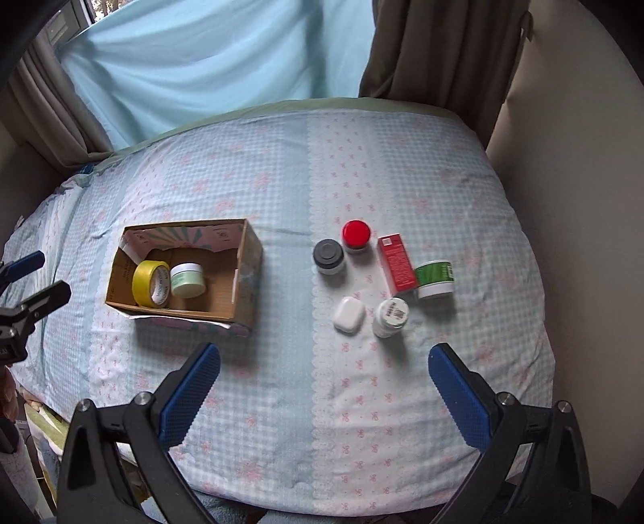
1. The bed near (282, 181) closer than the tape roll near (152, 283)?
No.
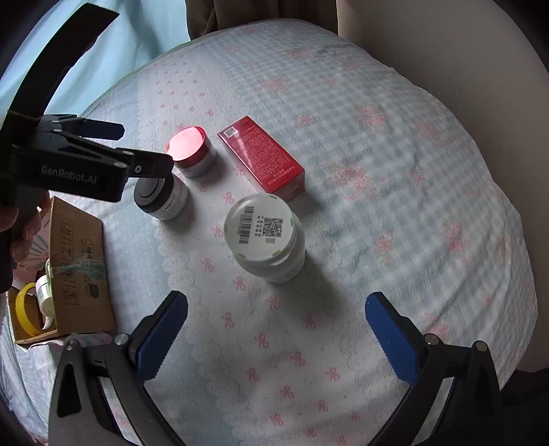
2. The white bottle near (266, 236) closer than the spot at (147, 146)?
Yes.
